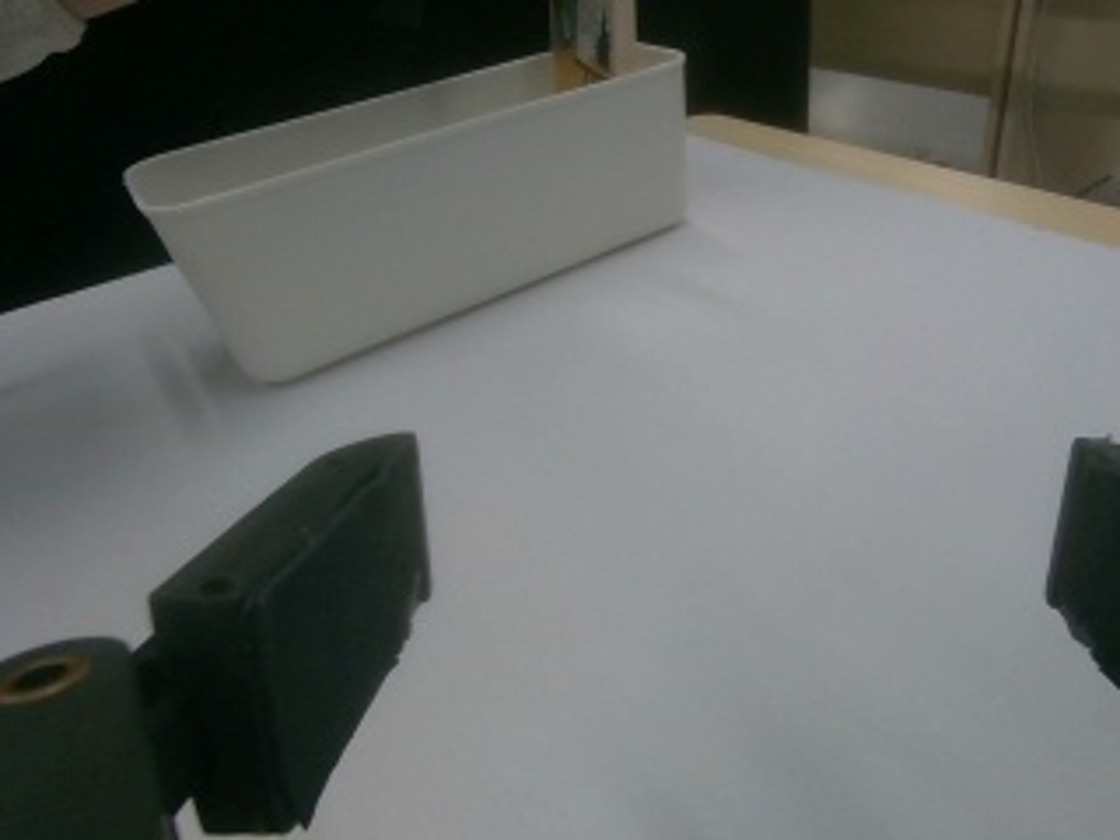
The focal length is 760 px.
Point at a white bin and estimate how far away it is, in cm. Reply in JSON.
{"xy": [351, 218], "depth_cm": 34.2}
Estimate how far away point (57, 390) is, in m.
0.383
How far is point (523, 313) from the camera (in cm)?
39.6
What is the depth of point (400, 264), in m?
0.364
